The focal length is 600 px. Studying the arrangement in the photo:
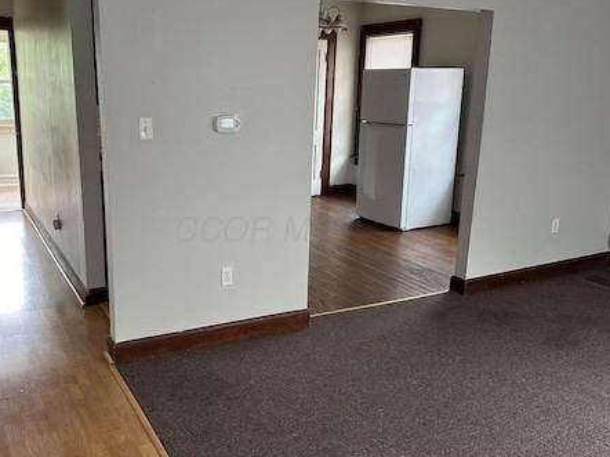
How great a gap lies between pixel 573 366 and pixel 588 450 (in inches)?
33.5

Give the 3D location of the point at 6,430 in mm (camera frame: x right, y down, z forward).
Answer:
(-1315, 887, 2545)

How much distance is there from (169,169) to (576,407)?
2.34 m

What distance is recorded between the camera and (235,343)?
3515 mm

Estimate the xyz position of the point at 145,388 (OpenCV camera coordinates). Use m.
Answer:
(-0.80, 0.80, 2.95)

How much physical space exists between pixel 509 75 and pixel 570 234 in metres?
1.53

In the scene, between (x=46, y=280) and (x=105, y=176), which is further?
(x=46, y=280)

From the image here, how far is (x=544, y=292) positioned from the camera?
15.2 feet

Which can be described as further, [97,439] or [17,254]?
[17,254]

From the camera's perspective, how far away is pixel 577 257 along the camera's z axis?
5105 millimetres

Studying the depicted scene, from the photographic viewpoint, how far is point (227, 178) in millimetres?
3305

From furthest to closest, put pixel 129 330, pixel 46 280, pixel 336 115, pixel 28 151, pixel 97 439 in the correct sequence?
pixel 336 115 → pixel 28 151 → pixel 46 280 → pixel 129 330 → pixel 97 439

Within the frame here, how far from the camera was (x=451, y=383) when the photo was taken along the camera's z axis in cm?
317

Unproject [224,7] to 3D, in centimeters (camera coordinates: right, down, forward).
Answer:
(-42, -115, 309)

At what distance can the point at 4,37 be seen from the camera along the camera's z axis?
26.9 ft

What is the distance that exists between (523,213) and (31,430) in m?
3.66

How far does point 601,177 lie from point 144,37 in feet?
12.6

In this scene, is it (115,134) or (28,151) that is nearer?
(115,134)

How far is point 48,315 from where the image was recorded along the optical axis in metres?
3.81

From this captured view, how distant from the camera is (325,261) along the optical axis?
5171mm

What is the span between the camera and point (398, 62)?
23.9 ft

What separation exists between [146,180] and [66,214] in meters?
1.72

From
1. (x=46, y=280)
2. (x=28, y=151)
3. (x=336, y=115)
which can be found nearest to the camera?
(x=46, y=280)
